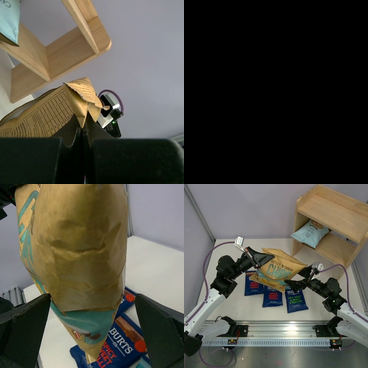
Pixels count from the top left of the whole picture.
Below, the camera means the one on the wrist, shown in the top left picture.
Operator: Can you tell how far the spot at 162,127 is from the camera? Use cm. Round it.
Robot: 82
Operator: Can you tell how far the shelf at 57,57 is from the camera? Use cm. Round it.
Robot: 60
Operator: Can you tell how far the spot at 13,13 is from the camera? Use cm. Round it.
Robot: 37
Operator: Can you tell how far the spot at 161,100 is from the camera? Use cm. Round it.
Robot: 78
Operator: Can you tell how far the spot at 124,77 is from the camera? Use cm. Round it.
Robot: 77
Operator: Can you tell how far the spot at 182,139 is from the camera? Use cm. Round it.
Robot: 80
